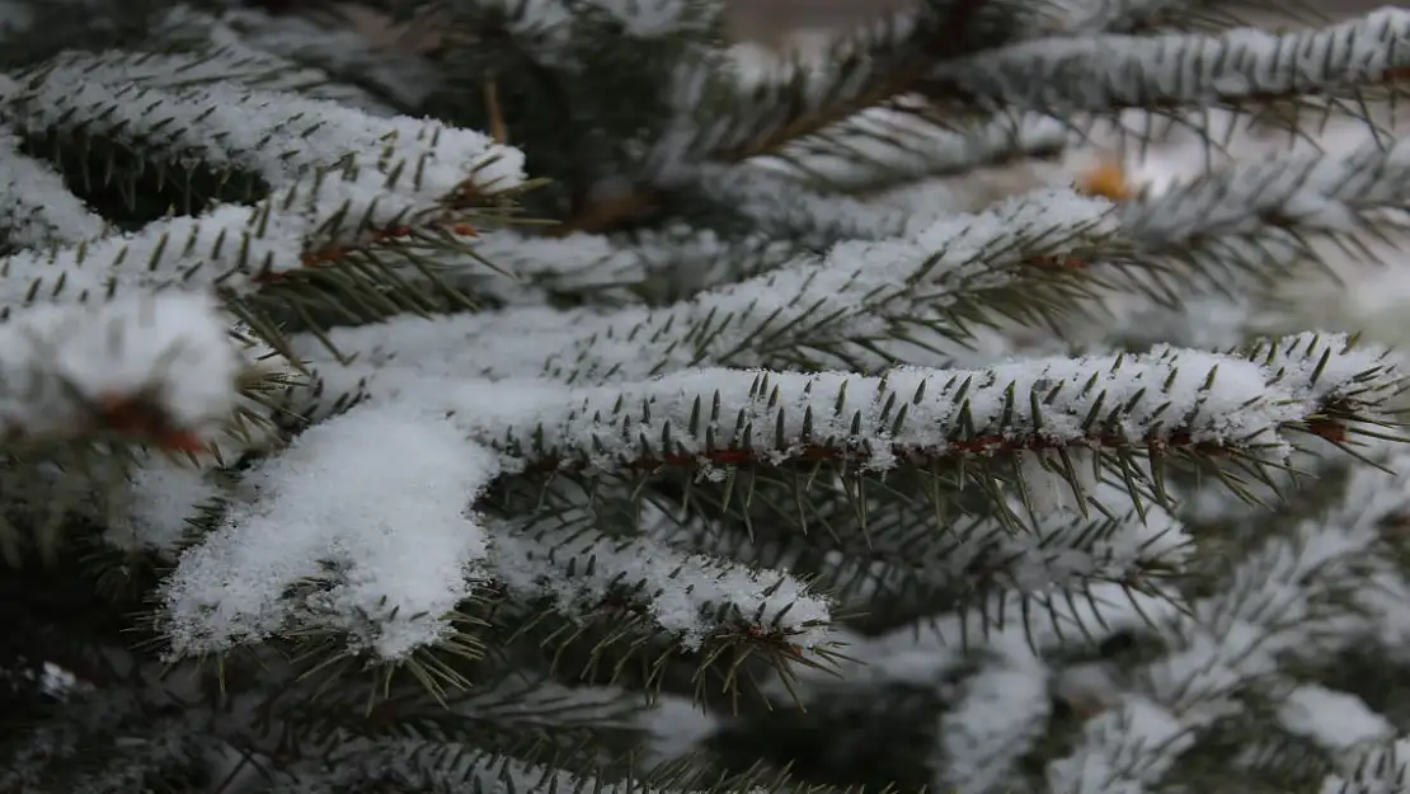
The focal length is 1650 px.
Is the distance from the camera to the snow-covered pine branch at x=910, y=409 greater than the distance to pixel x=969, y=311? Answer: No
What's the z-distance of pixel x=1053, y=388 from the camera (inches)? Number only. Answer: 10.9
What distance is pixel x=652, y=600 from the camera at (inches)? Number only. Answer: 11.5
Estimate the distance that separates the snow-covered pine branch at x=910, y=409 and pixel x=969, y=311. [inches] Number only. Answer: 2.4
